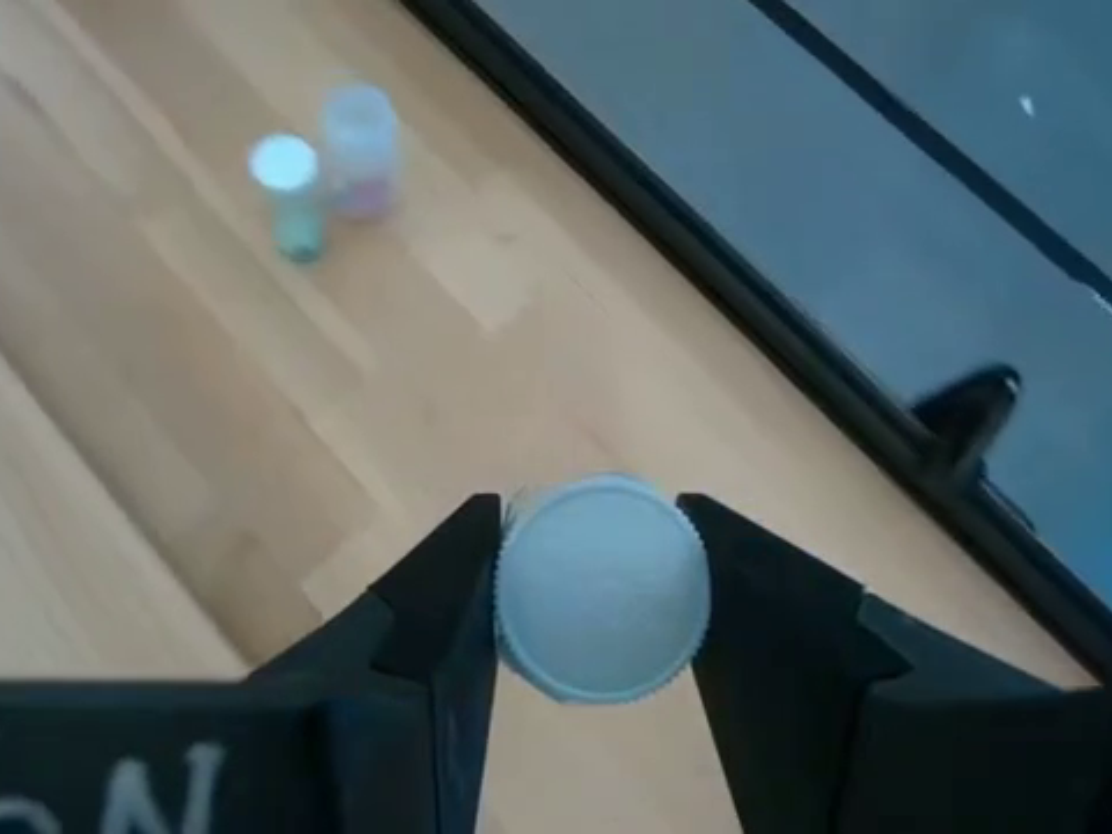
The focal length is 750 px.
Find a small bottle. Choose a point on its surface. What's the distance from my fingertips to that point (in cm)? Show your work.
Where the fingertips would meet: pixel (580, 540), depth ~ 10.9 cm
Small bottle: pixel (603, 587), depth ~ 8.4 cm
Forward = object depth - fingertip depth = 8.4 - 10.9 = -2.5 cm
Right of the fingertips ~ 0.0 cm
Down from the fingertips ~ 0.1 cm
Total distance = sqrt(forward**2 + right**2 + down**2) = sqrt((-2.5)**2 + 0.0**2 + 0.1**2) = 2.5 cm
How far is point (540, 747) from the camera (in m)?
0.304
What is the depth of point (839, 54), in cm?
160.8
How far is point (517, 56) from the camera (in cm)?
40.9
